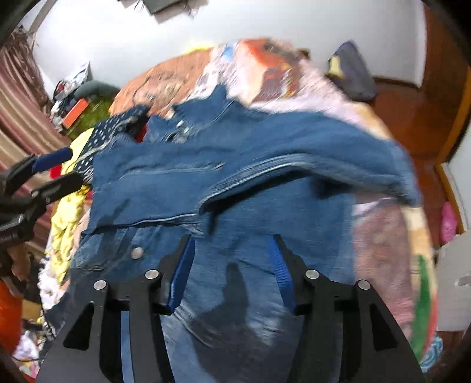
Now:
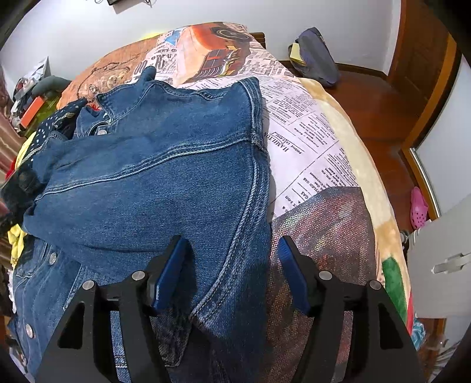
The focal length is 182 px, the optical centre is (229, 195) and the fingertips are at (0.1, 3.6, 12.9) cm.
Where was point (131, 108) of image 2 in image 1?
[211, 121]
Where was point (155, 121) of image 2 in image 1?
[237, 135]
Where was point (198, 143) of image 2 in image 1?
[289, 160]
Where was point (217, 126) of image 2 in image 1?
[303, 149]
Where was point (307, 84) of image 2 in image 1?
[360, 110]
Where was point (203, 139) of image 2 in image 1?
[292, 157]
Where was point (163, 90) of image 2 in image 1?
[241, 108]
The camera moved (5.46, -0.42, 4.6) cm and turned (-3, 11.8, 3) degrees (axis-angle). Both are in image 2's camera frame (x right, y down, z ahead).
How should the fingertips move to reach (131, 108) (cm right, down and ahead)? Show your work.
Match in image 1: (211, 121)
Lens distortion: too large to triangulate
Depth by eye ≈ 22.9 cm
Right of the camera ≈ -15.2 cm
Down from the camera ≈ -13.6 cm
From the fingertips = (right, down, depth) − fingertips = (-15.2, -13.6, 22.9) − (0.1, 3.6, 12.9) = (-15.3, -17.2, 10.0) cm
Between the fingers? no
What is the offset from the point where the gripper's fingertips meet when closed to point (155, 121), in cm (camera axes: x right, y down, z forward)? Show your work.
Match in image 1: (237, 135)
Lens distortion: too large to triangulate
Depth by eye ≈ 20.5 cm
Right of the camera ≈ -9.5 cm
Down from the camera ≈ -9.6 cm
From the fingertips = (right, down, depth) − fingertips = (-9.5, -9.6, 20.5) − (0.1, 3.6, 12.9) = (-9.6, -13.2, 7.6) cm
Between the fingers? no
